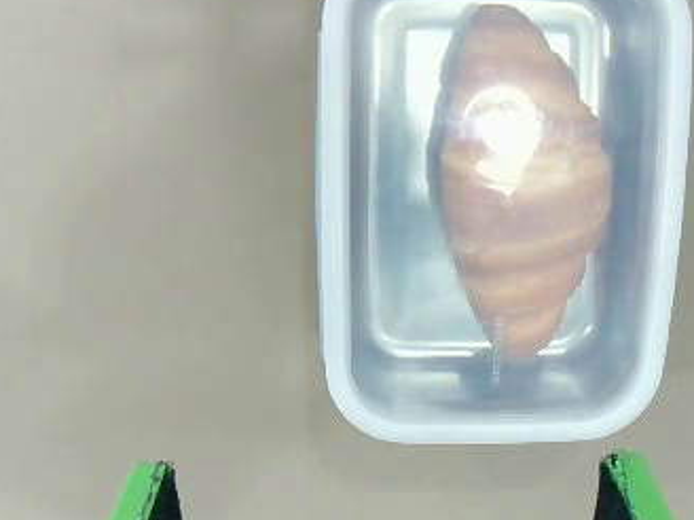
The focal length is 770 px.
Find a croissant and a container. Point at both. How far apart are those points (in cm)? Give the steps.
Croissant: at (521, 176), depth ≈ 28.1 cm
Container: at (417, 373), depth ≈ 35.1 cm
Offset in the image plane ≈ 8.9 cm
Depth offset = 35.1 - 28.1 = 7.0 cm
Total distance = √(offset in the image plane² + depth offset²) = √(8.9² + 7.0²) = 11.3 cm
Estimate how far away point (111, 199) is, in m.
0.333
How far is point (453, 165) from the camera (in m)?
0.293
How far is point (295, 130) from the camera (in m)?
0.322
